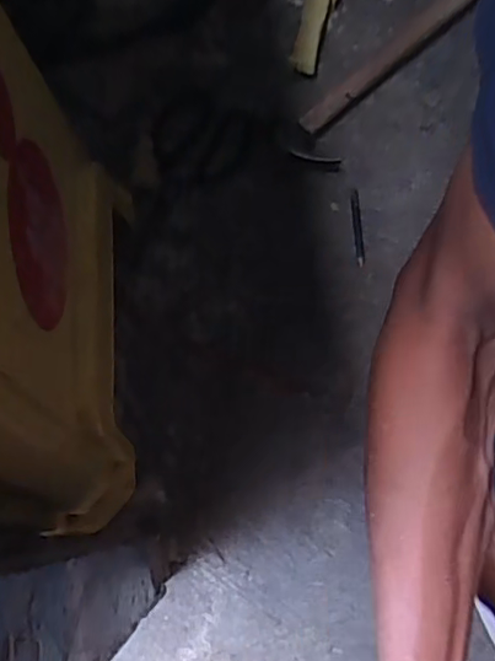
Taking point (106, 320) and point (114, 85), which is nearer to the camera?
point (106, 320)

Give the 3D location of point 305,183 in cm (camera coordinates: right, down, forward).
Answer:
(5.9, -15.2, 73.8)

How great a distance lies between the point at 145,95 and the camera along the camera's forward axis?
73.3cm

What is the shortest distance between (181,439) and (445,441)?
36.0 cm

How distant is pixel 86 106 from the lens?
713 mm

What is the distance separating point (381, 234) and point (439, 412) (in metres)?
0.40

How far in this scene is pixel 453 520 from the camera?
0.36m

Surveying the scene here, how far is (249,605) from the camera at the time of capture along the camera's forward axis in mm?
630

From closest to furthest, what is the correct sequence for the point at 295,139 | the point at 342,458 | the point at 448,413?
the point at 448,413 < the point at 342,458 < the point at 295,139

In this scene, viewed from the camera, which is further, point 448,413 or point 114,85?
point 114,85

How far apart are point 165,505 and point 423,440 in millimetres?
354

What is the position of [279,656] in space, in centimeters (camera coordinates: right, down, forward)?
(3.0, 30.0, 61.9)

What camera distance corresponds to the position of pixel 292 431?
0.68 m

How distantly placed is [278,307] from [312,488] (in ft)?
0.61

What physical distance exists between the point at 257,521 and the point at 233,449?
2.89 inches

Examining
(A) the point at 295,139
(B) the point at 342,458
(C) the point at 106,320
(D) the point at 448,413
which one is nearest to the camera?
(D) the point at 448,413

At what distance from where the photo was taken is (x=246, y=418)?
682 mm

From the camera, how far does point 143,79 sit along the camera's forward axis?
2.409 ft

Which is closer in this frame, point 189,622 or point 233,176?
point 189,622

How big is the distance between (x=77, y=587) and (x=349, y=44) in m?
0.67

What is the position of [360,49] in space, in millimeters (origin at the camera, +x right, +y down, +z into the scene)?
(119, -298, 771)

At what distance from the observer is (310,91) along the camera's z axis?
0.76 meters

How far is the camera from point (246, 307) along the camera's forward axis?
28.09 inches
